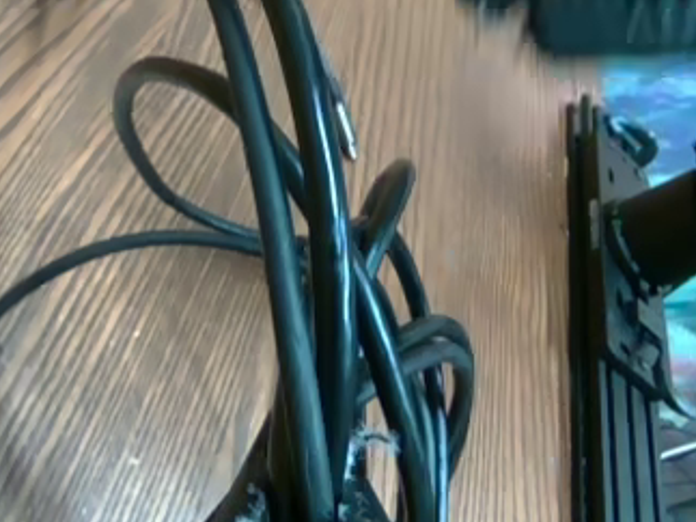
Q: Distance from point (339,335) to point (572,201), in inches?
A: around 17.6 in
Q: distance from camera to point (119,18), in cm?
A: around 29.1 cm
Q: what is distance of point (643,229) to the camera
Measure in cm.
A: around 43.7 cm
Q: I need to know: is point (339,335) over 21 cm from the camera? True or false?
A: false
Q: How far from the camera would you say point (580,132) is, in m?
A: around 0.549 m
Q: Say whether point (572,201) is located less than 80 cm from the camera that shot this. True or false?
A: true
